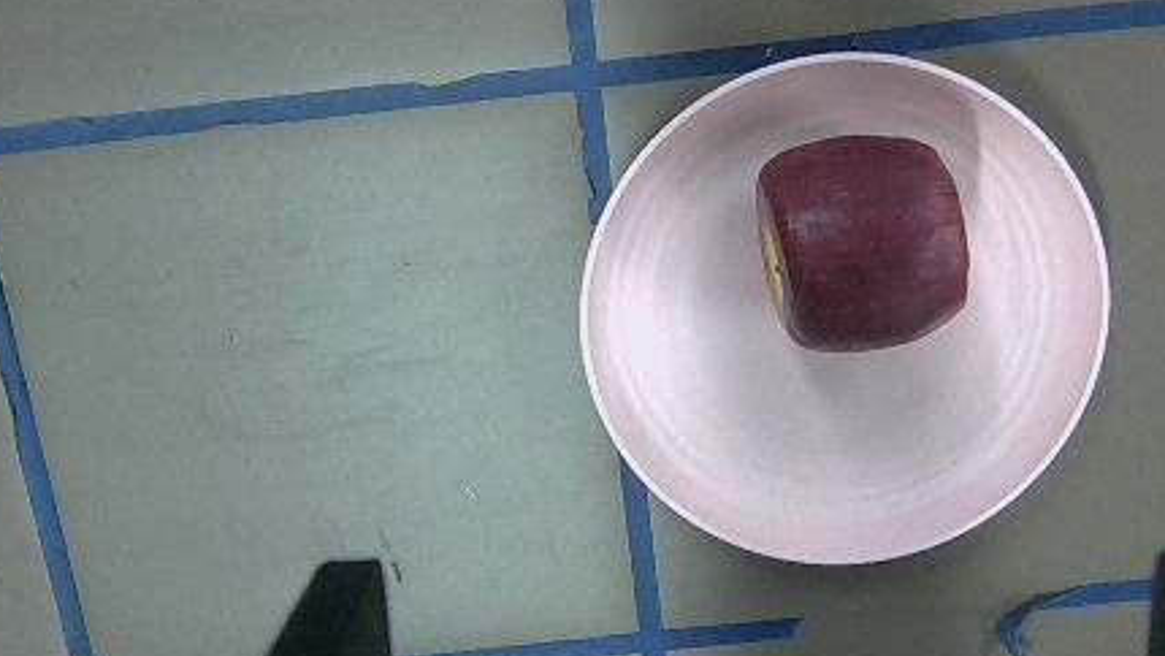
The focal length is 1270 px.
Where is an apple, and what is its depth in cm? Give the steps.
Position in the image: (865, 258)
Edge pixels: (848, 137), (878, 347)
Apparent size = sqrt((878 - 848)**2 + (347 - 137)**2) = 212 px
True size ~ 7.2 cm
Depth = focal length * true size / apparent size = 1270 * 7.2 / 212 = 43.1 cm
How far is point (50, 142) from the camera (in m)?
0.481
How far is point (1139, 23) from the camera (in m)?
0.477
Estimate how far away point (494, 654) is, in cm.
53.8
